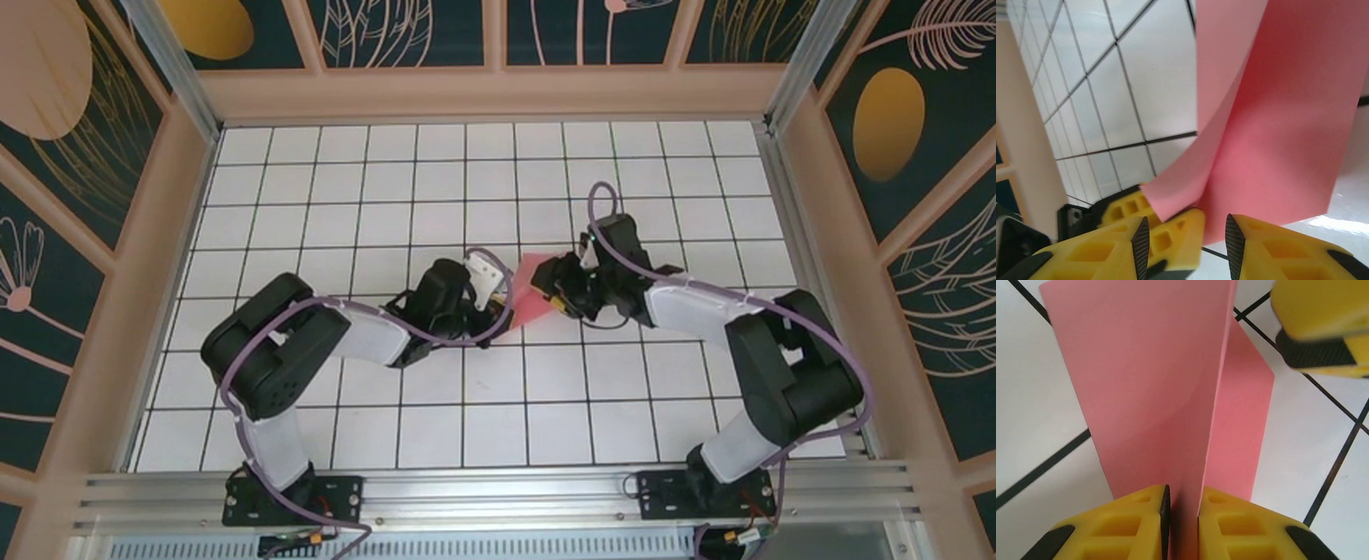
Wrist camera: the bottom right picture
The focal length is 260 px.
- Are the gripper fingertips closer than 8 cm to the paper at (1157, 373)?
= yes
